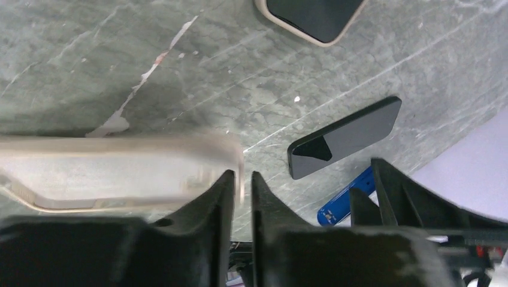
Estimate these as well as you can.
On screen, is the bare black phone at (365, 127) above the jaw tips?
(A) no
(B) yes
B
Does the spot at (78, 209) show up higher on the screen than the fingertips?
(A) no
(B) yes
A
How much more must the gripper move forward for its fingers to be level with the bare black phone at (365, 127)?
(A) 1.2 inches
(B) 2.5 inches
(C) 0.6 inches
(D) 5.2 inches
D
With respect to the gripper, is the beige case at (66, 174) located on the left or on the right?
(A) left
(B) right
A
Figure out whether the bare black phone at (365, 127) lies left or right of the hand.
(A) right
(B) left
A
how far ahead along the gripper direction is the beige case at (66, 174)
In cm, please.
1.1 centimeters
